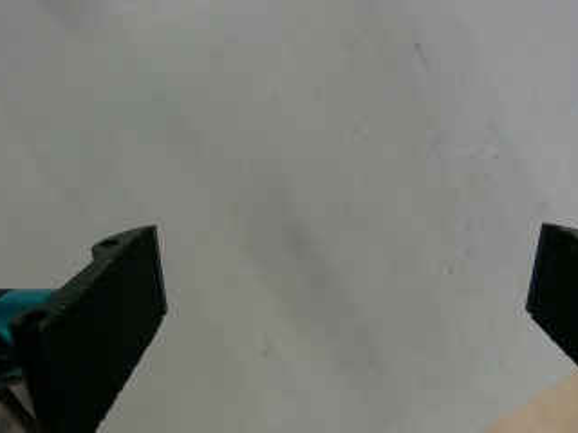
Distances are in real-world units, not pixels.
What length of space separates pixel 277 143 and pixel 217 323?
0.090m

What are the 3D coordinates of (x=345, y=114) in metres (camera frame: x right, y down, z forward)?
(0.027, -0.047, 0.181)

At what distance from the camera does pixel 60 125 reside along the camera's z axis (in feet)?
0.581

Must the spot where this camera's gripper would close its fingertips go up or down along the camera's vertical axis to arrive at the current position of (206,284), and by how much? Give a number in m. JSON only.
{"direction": "down", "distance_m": 0.026}

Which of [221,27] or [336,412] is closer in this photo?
[221,27]

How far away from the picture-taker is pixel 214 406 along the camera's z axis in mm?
194

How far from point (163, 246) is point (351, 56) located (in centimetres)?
12.3

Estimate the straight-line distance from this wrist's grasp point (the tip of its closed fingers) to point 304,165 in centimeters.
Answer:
7.7

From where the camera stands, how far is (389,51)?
17.9cm

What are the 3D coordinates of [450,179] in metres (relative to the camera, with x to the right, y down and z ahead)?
(0.078, -0.018, 0.186)

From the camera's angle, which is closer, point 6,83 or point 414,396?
point 6,83

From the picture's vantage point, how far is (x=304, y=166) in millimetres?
183

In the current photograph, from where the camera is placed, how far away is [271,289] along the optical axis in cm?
18.9

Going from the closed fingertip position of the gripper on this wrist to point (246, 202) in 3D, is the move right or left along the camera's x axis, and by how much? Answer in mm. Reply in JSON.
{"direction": "left", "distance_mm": 32}

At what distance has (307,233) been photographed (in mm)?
186

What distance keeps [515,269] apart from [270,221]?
4.93 inches

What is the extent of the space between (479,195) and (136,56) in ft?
0.563

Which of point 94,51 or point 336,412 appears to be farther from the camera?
point 336,412

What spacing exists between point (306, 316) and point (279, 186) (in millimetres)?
64

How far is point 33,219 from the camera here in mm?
181

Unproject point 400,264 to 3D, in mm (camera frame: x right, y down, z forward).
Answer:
(54, 23, 190)

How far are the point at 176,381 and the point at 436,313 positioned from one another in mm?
132

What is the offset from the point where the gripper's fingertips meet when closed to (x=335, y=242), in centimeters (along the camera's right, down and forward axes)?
(0.9, 0.6, 7.5)

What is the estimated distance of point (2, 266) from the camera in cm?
18.3

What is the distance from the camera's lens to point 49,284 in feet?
0.606
